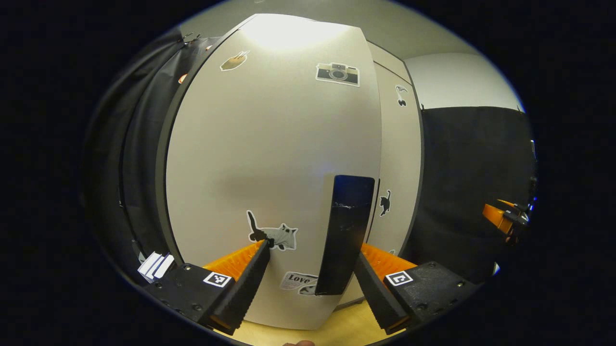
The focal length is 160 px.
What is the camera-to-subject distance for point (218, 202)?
4.64 inches

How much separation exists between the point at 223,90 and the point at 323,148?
11.9 cm

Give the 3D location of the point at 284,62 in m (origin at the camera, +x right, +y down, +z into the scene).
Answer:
(-0.024, -0.132, 0.117)

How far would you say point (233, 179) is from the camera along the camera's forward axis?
0.388 feet

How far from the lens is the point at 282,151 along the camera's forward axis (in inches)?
4.78

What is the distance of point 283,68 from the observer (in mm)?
118

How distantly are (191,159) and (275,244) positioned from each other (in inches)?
4.69

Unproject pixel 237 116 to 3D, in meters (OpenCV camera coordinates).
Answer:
(-0.061, -0.058, 0.116)

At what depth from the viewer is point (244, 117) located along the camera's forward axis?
4.59 inches

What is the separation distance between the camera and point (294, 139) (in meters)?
0.122

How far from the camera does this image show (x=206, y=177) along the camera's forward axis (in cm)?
11.5

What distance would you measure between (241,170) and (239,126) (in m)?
0.043

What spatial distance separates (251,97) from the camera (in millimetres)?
116

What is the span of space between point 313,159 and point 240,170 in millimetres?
61

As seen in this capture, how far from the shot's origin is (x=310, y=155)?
124mm

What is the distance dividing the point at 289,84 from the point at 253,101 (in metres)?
0.038

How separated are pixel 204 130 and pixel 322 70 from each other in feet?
0.435

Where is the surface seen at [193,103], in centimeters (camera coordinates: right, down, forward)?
(-11.7, -8.4, 10.9)
